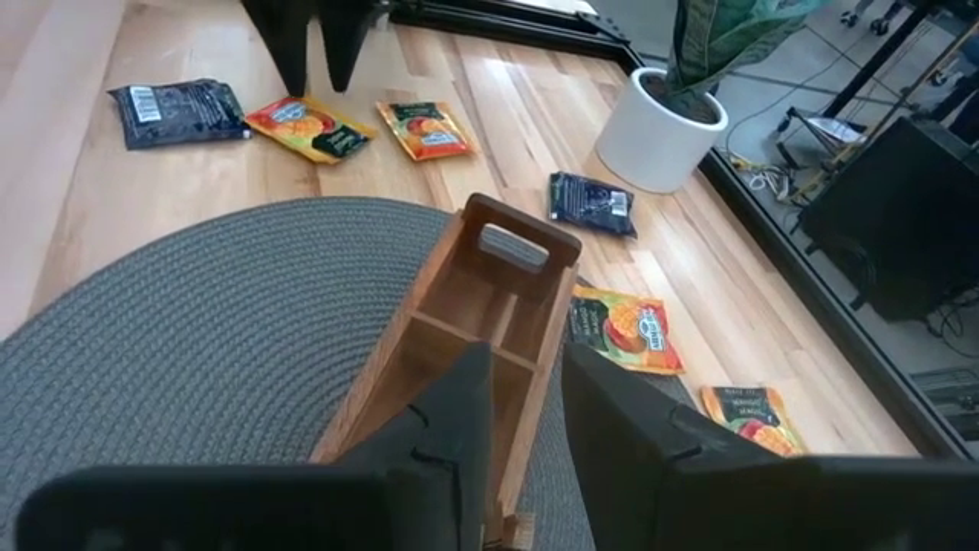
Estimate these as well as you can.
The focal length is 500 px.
**Question:** do i go right to grab the dark sachet located at x=589, y=204?
**Answer:** yes

**Question:** gripper has to go right for the orange-yellow tea sachet located at x=433, y=138?
**Answer:** no

**Question:** How much higher or lower than the tool line is the orange-yellow tea sachet located at x=433, y=138, as seen by the wrist camera?
**Answer:** In the wrist view, the vertical jog that puts the tool tip in line with the orange-yellow tea sachet located at x=433, y=138 is 21 mm up.

**Question:** fingertips to the dark sachet located at x=589, y=204, forward component along the gripper's pointing direction only?
**Answer:** In the gripper's forward direction, the gap from the tips to the dark sachet located at x=589, y=204 measures 307 mm.

